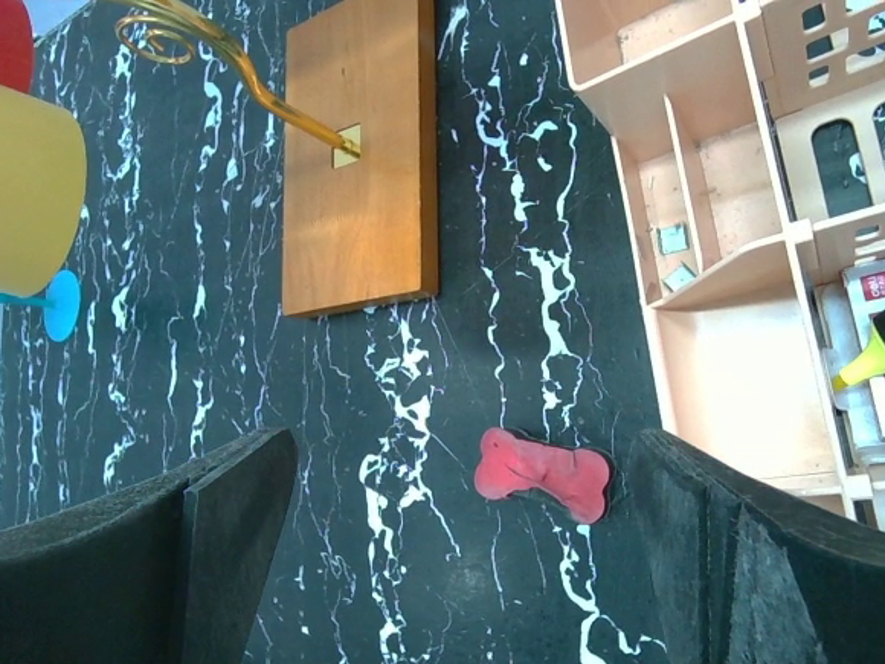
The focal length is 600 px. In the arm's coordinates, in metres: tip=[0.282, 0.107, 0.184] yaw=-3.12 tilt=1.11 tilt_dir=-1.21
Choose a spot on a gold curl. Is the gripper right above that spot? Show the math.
Gold curl: at (174, 22)
Spot straight below the gripper: (658, 443)
Offset right in the picture ≈ -0.160 m
Offset up in the picture ≈ 0.186 m
Picture right, in the arm's axes = (cos(yaw), sin(yaw)) = (cos(-3.12), sin(-3.12)) = (-1.000, -0.022)
Picture up, in the arm's axes = (-sin(yaw), cos(yaw)) = (0.022, -1.000)
Move = offset right × picture right + offset up × picture up = -0.160 × (-1.000, -0.022) + 0.186 × (0.022, -1.000) = (0.164, -0.182) m
Goal = tip + move = (0.282, 0.107) + (0.164, -0.182) = (0.446, -0.075) m
Distance to move = √(0.164² + (-0.182)²) = 0.245 m
Lined up (within 0.02 m)? 0.245 ≥ 0.02, so no
